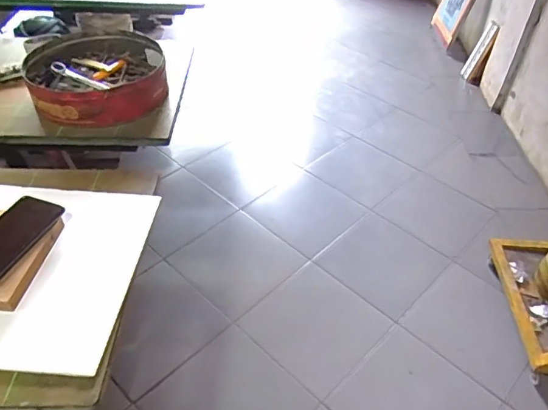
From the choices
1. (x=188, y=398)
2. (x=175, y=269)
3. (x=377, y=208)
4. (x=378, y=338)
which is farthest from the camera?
(x=377, y=208)

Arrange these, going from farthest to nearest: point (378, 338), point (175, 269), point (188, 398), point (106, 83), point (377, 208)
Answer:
point (377, 208)
point (175, 269)
point (378, 338)
point (188, 398)
point (106, 83)

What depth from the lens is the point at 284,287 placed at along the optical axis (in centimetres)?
177.6

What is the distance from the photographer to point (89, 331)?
586 millimetres

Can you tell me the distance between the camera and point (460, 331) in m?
1.631

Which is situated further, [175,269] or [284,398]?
[175,269]

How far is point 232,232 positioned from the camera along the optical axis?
1959 mm

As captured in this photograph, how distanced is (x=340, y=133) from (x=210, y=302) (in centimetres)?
124.6

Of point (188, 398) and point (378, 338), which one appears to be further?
point (378, 338)

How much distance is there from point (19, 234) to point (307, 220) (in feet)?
4.620

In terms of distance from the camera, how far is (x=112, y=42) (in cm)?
104.4

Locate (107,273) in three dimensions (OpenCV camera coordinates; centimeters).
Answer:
(-22.4, 9.3, 65.1)

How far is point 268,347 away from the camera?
1580mm

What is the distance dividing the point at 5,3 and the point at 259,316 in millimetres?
1244

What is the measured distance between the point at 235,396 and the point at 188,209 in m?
0.813

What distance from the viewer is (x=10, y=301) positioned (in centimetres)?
59.3

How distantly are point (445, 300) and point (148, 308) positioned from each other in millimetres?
1064

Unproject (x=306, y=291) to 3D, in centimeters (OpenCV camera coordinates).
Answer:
(11.9, 31.9, 175.4)

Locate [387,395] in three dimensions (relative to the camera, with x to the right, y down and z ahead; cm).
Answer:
(35.5, 59.3, 148.5)

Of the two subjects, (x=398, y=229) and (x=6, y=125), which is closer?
(x=6, y=125)

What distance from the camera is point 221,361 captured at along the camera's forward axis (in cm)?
152.6

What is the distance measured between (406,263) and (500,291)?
350mm

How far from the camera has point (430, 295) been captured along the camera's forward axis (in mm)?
1743
